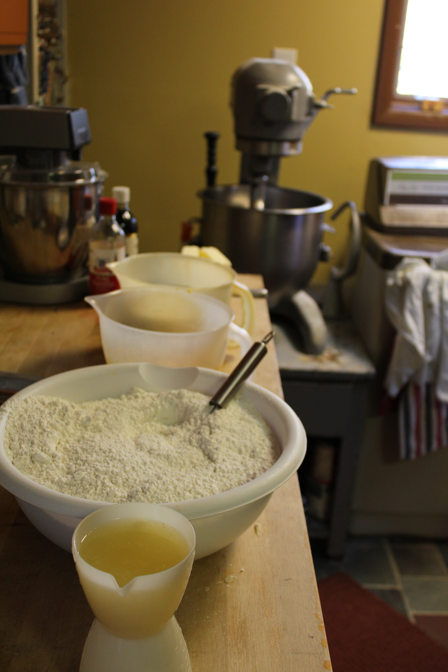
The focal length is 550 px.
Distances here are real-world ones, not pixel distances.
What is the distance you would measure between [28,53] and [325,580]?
1.66 m

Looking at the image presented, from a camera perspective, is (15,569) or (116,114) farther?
(116,114)

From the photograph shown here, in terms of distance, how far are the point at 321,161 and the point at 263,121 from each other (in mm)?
683

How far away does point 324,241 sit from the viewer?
218 cm

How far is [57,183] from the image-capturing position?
1088mm

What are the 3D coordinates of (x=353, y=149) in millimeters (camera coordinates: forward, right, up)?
(2068, 489, 706)

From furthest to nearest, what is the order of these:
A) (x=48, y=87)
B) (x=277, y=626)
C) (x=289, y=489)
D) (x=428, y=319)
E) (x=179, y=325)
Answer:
(x=48, y=87) → (x=428, y=319) → (x=179, y=325) → (x=289, y=489) → (x=277, y=626)

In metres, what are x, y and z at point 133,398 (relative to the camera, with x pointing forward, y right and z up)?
(0.64, -0.10, -0.07)

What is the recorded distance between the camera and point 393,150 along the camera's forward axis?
2.08 meters

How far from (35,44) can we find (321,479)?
1.51 m

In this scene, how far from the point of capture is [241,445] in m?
0.56

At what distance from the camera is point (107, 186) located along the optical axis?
83.2 inches

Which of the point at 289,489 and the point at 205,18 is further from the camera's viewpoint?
the point at 205,18

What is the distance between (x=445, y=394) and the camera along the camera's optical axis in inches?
58.8

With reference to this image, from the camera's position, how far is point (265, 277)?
150 cm

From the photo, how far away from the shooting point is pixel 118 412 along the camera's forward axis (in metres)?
0.61

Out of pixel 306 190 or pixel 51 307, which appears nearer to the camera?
pixel 51 307

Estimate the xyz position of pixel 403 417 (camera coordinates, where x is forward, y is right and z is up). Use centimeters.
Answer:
(156, 51, -23)

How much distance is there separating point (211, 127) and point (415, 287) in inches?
40.7

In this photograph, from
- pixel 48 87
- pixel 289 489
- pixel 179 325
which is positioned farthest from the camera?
pixel 48 87

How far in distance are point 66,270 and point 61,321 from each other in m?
0.15

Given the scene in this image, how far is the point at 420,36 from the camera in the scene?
1999mm

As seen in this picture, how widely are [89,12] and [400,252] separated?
134 cm
